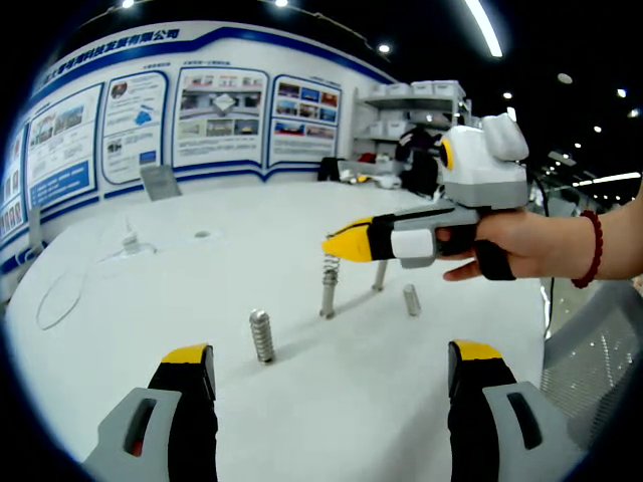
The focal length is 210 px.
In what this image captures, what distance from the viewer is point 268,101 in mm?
1814

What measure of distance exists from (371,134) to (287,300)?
9.771 feet

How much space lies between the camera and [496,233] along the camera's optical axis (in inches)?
4.82

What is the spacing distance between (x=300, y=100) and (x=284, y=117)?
0.303 metres

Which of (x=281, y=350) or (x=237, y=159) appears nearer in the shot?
(x=281, y=350)

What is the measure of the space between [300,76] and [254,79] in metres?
0.572

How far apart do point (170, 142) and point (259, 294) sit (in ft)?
6.669

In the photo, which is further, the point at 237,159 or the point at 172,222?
the point at 237,159

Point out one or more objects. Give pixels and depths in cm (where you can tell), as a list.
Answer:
- spring (330, 267)
- sprung pin (261, 333): 15.0 cm

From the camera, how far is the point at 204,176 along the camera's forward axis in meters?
1.761

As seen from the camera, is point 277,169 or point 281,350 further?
point 277,169

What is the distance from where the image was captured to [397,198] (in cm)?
98.3

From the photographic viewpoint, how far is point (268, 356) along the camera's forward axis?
0.542 feet

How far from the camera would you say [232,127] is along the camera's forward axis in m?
1.718

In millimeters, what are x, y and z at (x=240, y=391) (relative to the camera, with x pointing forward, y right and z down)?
(134, -71, 118)

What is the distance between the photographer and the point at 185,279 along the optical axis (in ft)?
0.856

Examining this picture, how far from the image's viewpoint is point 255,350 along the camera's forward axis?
0.177 metres

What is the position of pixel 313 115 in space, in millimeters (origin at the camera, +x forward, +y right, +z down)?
(2210, -163, -1563)
